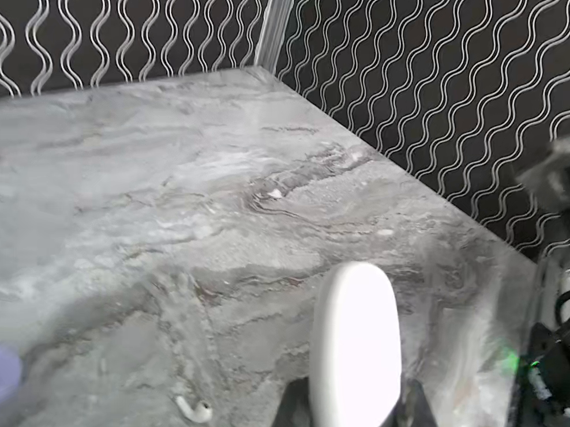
Depth order question: does pixel (464, 124) come after pixel (205, 172) going away from the camera? yes
Depth order question: does pixel (527, 215) come after pixel (59, 352) going away from the camera? yes
Depth order question: does pixel (214, 410) come after pixel (444, 240) going away from the camera? no
What is the distance between the camera and pixel (126, 42)? Use a full sentence. Measured from the camera, pixel (126, 42) is 688mm away.
